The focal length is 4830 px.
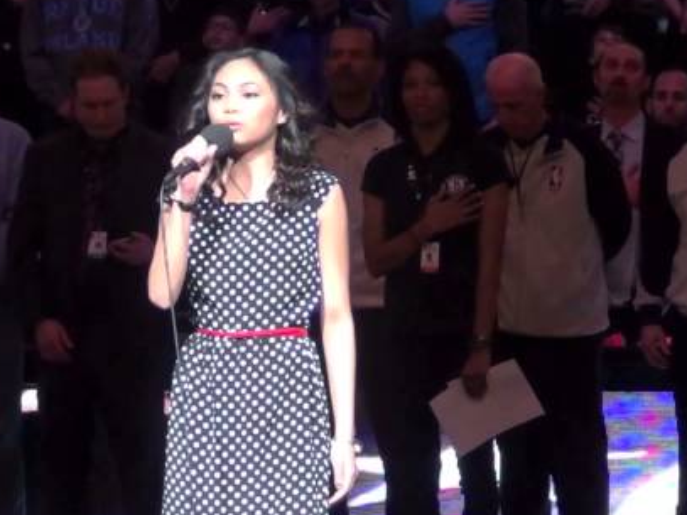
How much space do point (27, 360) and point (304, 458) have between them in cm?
477

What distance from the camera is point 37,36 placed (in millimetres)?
17370

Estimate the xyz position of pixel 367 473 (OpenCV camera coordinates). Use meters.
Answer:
(0.07, 0.68, 15.31)

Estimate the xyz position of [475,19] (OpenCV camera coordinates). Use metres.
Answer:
(0.45, -0.82, 16.66)

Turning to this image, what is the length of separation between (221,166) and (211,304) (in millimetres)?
326

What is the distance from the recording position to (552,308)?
45.4 feet

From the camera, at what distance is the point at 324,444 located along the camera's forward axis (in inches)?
455

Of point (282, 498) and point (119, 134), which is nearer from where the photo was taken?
point (282, 498)

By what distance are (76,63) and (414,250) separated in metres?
1.35

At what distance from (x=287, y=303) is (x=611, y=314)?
15.6ft

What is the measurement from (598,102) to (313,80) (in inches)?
39.5

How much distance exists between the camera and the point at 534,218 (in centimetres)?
1401

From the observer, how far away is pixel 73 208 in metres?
14.2

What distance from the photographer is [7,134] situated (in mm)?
14866

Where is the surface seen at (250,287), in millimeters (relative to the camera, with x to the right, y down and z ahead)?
(-217, 71, 11296)

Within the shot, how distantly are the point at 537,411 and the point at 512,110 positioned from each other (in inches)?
36.2

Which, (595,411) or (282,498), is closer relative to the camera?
(282,498)

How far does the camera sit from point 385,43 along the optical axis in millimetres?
17030

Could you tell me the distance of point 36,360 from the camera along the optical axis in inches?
631

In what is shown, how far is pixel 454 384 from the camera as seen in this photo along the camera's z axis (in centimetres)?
1356

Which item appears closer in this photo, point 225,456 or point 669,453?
point 225,456
